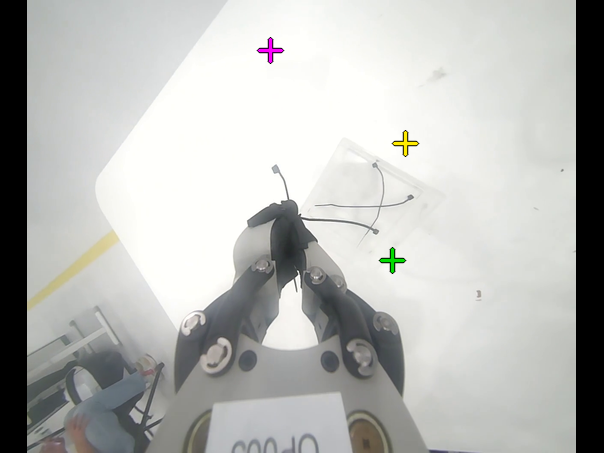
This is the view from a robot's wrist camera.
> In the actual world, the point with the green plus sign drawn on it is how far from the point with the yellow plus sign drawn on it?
12.3 cm.
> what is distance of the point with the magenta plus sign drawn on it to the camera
21.1 cm.
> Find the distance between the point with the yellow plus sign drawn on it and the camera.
18.6 cm.
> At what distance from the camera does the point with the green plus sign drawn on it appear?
21.5 cm.
